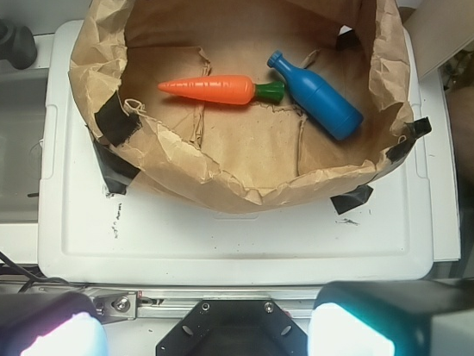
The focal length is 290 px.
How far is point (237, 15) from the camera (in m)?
0.290
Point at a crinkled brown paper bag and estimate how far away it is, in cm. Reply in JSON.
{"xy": [257, 157], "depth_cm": 29.7}
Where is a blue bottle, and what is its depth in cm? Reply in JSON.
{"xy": [310, 90], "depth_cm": 27.2}
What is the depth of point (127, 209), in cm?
29.4
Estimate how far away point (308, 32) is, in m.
0.297
